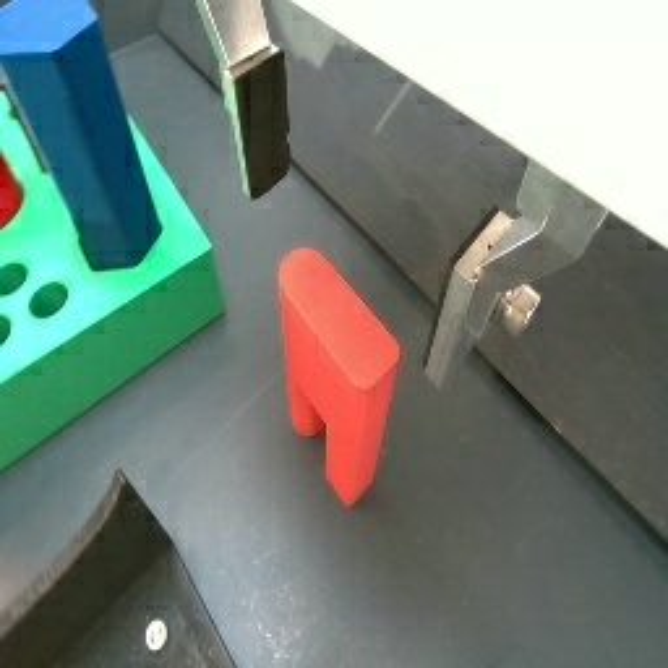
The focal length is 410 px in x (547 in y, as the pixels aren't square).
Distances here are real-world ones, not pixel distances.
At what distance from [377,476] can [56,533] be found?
0.184 meters

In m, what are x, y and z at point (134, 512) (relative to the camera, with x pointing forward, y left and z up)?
(0.179, 0.085, -0.059)

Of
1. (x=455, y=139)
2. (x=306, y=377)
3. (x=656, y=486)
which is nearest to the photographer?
(x=306, y=377)

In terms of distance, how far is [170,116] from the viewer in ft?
1.349

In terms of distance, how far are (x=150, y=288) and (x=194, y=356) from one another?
5.1 cm

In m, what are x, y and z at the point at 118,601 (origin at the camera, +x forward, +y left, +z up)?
(0.205, 0.105, -0.102)

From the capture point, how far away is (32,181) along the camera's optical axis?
0.286 meters

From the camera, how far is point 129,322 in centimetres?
24.7

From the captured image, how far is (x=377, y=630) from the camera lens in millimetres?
208

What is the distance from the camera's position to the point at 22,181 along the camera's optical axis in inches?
11.25

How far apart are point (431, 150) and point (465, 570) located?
0.694 ft

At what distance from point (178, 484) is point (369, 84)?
263 millimetres

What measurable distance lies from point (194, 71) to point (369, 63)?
227 mm

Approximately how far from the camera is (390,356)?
6.45 inches

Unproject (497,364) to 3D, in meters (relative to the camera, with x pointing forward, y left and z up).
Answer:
(0.272, -0.114, -0.015)

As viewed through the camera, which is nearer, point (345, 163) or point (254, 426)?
point (254, 426)

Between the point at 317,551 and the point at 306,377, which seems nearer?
the point at 306,377

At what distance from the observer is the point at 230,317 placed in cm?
29.8

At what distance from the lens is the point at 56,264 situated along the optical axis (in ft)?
0.822

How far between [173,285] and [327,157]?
0.162 m

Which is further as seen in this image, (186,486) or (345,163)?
(345,163)

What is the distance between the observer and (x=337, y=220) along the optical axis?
1.136 feet

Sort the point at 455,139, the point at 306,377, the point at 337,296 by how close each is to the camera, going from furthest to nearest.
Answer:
the point at 455,139, the point at 306,377, the point at 337,296
